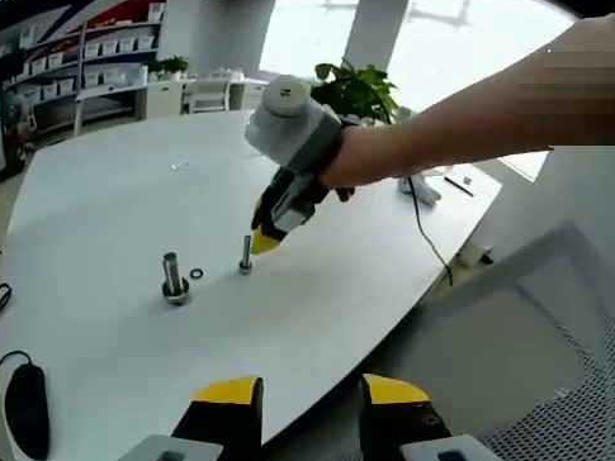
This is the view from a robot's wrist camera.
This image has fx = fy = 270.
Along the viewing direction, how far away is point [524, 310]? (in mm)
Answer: 224 mm
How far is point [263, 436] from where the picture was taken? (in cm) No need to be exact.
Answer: 20 cm
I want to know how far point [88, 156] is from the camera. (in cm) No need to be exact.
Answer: 60 cm
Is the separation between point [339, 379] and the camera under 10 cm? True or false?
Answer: false
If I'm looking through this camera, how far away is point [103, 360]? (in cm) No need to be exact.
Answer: 20 cm
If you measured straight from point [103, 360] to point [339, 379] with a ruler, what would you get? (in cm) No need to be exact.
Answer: 27 cm
